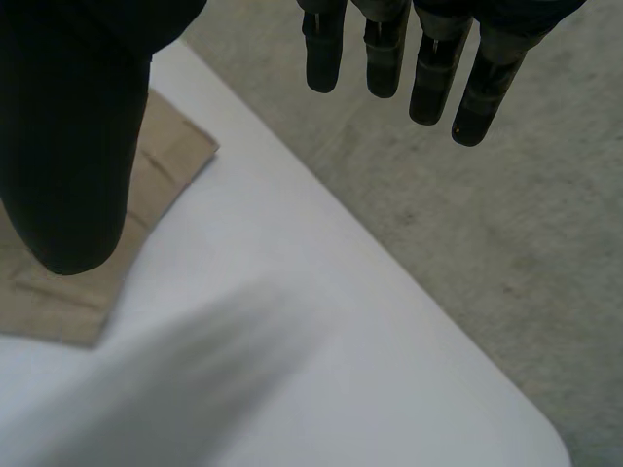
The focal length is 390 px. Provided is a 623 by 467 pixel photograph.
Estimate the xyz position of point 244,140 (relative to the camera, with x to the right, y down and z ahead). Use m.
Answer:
(-0.114, -0.162, 0.692)

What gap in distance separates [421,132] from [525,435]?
0.496 m

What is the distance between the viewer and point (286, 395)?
351 millimetres

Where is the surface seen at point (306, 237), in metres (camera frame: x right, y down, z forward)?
(-0.003, 0.011, 0.570)

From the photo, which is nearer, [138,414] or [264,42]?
[138,414]

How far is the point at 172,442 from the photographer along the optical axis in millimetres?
265

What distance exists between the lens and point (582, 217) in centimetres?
56.6

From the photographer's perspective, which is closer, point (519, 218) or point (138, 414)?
point (138, 414)

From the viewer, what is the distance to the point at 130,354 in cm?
29.3

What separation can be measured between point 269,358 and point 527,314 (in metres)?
0.472

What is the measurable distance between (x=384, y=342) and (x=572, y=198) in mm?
361

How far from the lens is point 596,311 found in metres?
0.578

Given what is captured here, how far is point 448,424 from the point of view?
0.469m

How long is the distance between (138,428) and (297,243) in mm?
321

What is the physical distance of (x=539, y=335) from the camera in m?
0.620

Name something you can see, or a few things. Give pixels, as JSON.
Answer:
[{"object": "shorts", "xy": [57, 282]}]

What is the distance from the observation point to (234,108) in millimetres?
751
